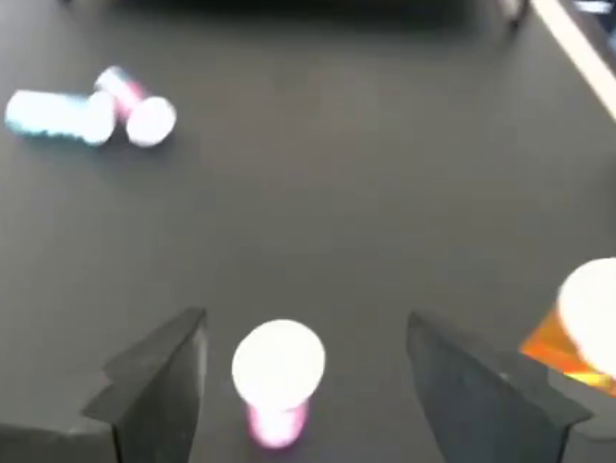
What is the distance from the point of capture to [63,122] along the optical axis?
282 mm

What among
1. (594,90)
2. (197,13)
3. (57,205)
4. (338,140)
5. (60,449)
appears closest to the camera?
(60,449)

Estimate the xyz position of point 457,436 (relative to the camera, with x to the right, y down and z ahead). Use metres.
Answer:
(0.027, 0.037, 0.085)

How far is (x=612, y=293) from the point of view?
0.550 feet

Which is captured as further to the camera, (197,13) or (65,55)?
(197,13)

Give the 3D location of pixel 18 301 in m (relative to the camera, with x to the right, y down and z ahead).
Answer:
(-0.145, 0.035, 0.221)

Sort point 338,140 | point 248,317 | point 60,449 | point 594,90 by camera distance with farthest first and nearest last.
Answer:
1. point 594,90
2. point 338,140
3. point 248,317
4. point 60,449

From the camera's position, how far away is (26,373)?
0.655 feet

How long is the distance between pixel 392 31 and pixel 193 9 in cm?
17.0

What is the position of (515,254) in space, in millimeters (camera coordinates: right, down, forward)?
(109, 12, 258)

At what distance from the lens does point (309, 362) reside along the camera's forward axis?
0.485 feet

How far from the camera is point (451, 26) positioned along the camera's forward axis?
400 mm

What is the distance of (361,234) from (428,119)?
11.2 cm

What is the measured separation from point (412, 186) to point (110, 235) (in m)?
0.176

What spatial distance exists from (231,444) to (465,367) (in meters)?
0.138

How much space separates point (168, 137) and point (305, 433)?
0.662ft

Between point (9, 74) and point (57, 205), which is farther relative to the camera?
point (9, 74)

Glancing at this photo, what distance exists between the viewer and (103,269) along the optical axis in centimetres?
23.6

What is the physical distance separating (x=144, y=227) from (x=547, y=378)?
8.79 inches

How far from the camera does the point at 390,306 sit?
0.767ft

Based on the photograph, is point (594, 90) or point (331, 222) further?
point (594, 90)

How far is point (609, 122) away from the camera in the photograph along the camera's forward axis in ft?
1.085

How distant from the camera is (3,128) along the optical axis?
29.9 centimetres
